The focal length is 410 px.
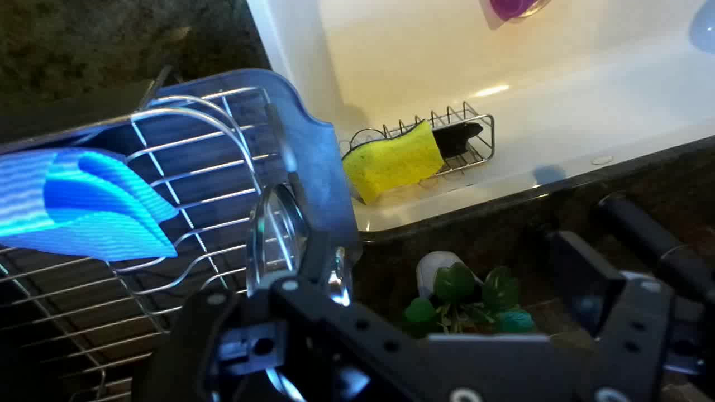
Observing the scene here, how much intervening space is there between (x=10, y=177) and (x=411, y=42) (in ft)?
1.561

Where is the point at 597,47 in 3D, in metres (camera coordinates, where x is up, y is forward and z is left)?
(0.230, 0.607, -0.350)

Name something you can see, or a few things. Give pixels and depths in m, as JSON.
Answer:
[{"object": "yellow sponge", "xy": [394, 162], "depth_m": 0.512}]

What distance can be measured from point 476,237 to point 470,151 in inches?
4.97

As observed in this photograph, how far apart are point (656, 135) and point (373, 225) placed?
1.283 ft

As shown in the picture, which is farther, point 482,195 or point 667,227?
point 667,227

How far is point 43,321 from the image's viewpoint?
421 mm

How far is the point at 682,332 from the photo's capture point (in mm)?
111

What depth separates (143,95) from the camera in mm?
271

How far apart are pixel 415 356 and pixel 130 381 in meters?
0.523

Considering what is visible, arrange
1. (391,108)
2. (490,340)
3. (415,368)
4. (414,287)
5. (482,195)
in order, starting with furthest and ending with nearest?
1. (391,108)
2. (414,287)
3. (482,195)
4. (490,340)
5. (415,368)

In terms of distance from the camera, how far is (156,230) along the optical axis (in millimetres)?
315

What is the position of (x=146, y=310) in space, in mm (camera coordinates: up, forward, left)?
(-113, 430, 225)

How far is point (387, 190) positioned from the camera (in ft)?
1.775

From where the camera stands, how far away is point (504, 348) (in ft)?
0.303

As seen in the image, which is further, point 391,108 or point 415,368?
point 391,108

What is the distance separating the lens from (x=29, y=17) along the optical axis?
0.312 m

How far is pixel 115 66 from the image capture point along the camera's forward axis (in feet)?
1.120
